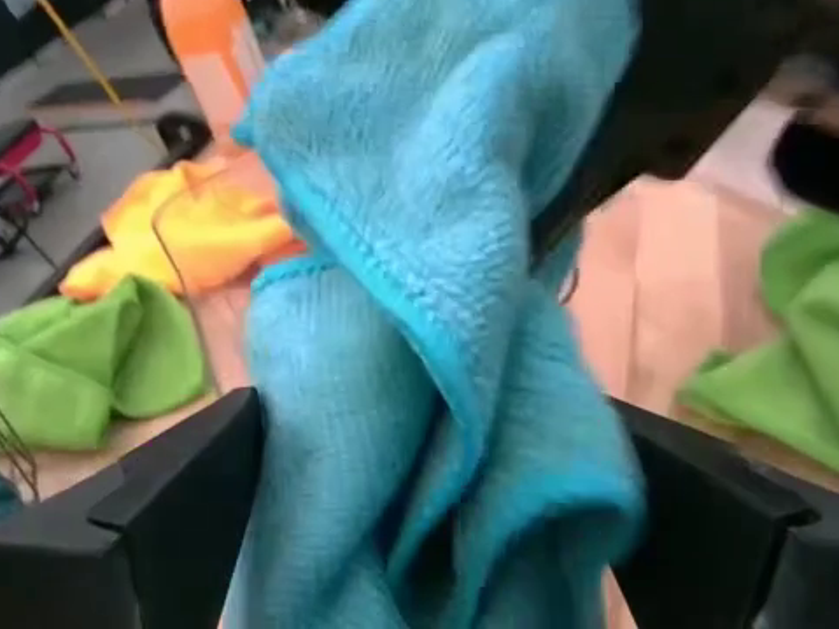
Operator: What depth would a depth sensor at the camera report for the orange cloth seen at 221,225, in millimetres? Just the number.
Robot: 503
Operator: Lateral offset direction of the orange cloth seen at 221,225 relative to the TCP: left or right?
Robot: left
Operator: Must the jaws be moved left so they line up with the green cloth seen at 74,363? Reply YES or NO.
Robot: YES
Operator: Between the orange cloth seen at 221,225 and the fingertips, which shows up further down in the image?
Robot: the fingertips
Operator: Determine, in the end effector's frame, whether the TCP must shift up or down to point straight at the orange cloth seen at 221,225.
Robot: down
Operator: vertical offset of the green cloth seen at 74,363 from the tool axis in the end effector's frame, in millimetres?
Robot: 109 down
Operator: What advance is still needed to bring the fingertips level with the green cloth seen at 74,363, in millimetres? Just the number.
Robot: 266
